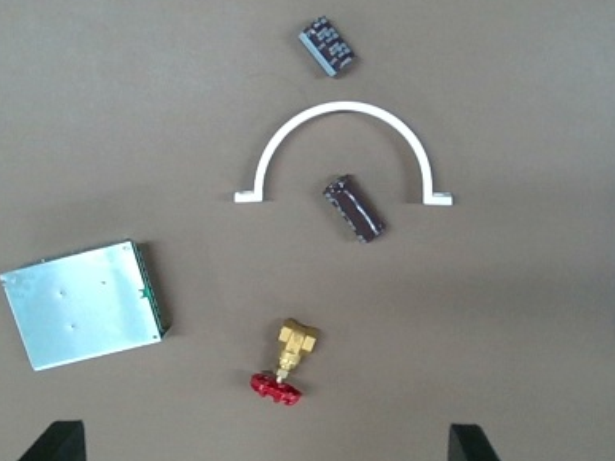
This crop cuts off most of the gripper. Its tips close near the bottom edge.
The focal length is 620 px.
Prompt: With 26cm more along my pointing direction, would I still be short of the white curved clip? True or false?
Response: True

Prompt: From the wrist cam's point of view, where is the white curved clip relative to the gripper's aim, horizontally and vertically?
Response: Go 12.5cm to the right and 5.1cm up.

